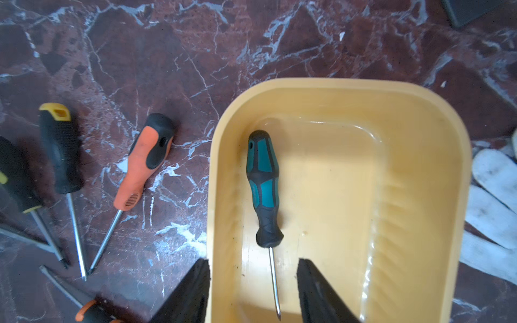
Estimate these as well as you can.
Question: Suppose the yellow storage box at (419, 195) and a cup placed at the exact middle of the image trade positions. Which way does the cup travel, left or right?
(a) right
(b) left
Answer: a

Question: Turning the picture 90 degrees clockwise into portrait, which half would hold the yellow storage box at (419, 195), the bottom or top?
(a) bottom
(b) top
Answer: a

